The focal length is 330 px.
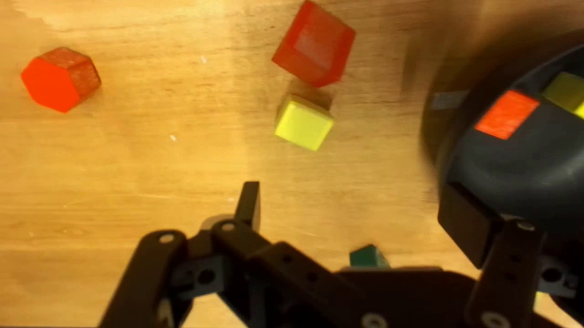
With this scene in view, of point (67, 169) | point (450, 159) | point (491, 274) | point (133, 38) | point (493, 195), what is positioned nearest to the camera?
point (491, 274)

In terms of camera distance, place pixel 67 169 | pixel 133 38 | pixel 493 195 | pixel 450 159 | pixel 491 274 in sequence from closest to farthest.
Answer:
pixel 491 274
pixel 450 159
pixel 133 38
pixel 493 195
pixel 67 169

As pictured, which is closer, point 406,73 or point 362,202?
point 406,73

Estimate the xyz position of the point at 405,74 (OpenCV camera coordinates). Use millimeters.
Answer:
(80, -65, 237)

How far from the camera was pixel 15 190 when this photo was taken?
31.8 cm

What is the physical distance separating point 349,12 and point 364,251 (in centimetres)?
21.9

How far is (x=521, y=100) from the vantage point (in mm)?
218

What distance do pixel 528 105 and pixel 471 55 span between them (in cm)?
4.9

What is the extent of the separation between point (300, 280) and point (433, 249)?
0.951ft

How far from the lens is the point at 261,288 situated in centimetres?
9.4

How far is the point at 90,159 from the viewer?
0.29 metres

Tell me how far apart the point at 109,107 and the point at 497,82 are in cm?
27.3

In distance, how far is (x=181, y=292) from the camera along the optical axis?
0.11m

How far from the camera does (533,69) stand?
0.566 ft

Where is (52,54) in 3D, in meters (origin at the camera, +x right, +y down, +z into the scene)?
(-0.164, -0.076, 0.229)

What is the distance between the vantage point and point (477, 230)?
130 millimetres

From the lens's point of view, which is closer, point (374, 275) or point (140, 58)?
point (374, 275)

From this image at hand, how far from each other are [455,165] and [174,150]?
22.4 centimetres

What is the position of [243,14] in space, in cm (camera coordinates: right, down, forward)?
(-3.2, -10.0, 22.1)

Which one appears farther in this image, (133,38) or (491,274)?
(133,38)

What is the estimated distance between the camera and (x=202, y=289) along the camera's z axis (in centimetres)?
11.3

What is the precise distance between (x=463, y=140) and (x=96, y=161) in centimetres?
28.9

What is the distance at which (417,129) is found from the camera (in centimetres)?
26.1
